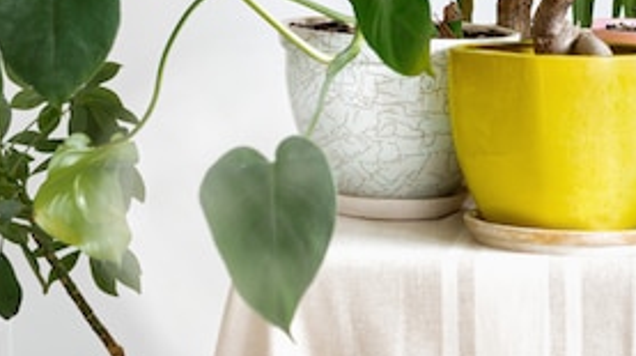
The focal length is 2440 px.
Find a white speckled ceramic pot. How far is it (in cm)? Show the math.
Position in the image: (379, 120)
Edges: (290, 24), (458, 203)
Size in pixels = √((458 - 290)² + (203 - 24)²) = 245 px
Physical size ≈ 22.6 cm
Distance from the camera = focal length · physical size / size in pixels = 2440 · 22.6 / 245 = 225.1 cm
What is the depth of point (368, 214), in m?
2.265
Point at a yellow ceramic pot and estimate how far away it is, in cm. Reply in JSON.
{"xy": [572, 134], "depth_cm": 211.2}
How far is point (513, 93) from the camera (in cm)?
211.4
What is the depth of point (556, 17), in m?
2.208
